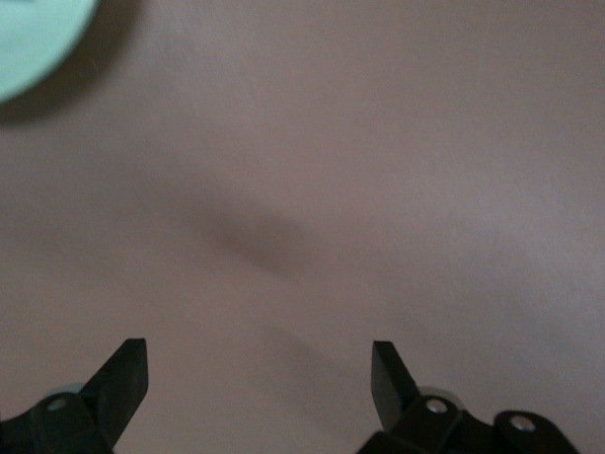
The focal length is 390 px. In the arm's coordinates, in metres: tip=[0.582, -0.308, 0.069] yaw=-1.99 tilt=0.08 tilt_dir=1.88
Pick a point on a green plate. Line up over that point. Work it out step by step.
Green plate: at (13, 39)
Going straight down, the gripper lands at: (274, 299)
Error right in the picture ≈ -0.142 m
Error up in the picture ≈ 0.154 m
Picture right, in the arm's axes = (cos(yaw), sin(yaw)) = (cos(-1.99), sin(-1.99)) = (-0.407, -0.913)
Picture up, in the arm's axes = (-sin(yaw), cos(yaw)) = (0.913, -0.407)
Move = error right * picture right + error up * picture up = -0.142 * (-0.407, -0.913) + 0.154 * (0.913, -0.407) = (0.198, 0.067) m
Goal = tip + move = (0.582, -0.308) + (0.198, 0.067) = (0.780, -0.241) m
Distance to move = sqrt(0.198^2 + 0.067^2) = 0.209 m
Already lined up (within 0.02 m)? 0.209 >= 0.02, so no
